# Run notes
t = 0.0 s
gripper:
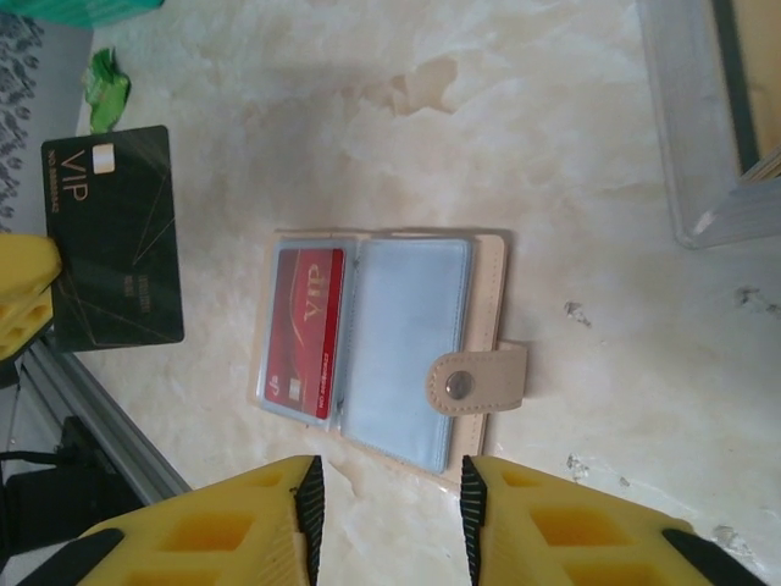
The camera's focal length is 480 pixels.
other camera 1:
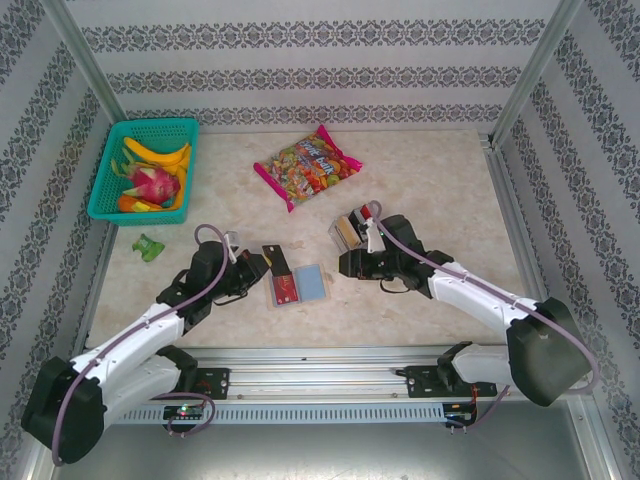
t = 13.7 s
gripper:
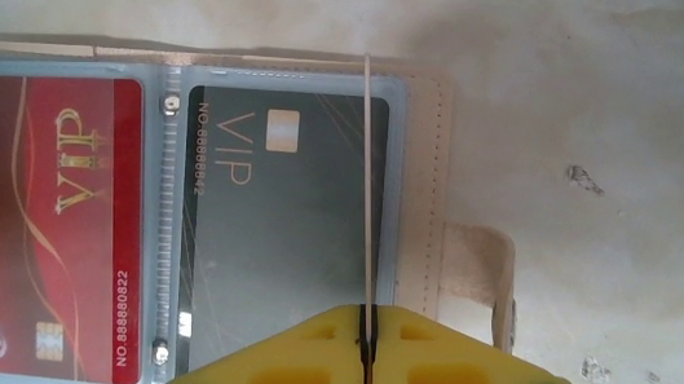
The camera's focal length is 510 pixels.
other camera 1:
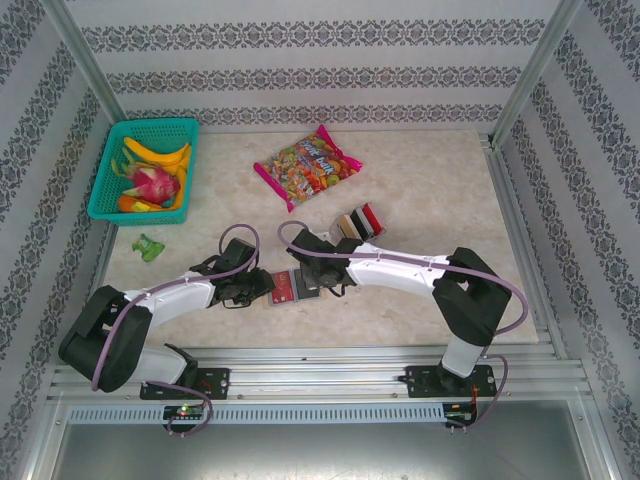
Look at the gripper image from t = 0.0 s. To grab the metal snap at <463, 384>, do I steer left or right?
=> Right, no doubt.
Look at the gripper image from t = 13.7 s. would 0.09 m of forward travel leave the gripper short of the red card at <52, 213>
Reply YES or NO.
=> NO.
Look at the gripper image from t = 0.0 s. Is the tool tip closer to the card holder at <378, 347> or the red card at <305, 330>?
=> closer: the card holder
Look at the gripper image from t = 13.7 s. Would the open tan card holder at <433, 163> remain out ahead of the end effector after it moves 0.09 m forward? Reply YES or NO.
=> NO.
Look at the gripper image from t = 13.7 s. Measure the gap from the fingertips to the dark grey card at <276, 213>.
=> About 0.053 m.
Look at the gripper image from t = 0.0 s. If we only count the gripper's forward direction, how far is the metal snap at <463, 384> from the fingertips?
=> Approx. 0.068 m.
